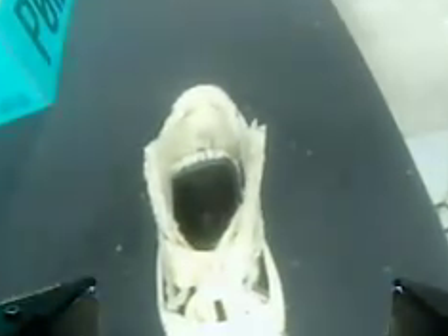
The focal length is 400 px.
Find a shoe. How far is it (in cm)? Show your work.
Position in the image: (216, 272)
Edge pixels: (159, 242), (263, 232)
Span in pixels = √((263 - 159)² + (242 - 232)²) = 104 px
True span ≈ 7.3 cm
Depth = focal length × true span / span in pixels = 400 × 7.3 / 104 = 28.1 cm
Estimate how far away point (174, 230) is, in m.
0.28
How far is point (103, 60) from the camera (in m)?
0.52
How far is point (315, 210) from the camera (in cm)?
35.7
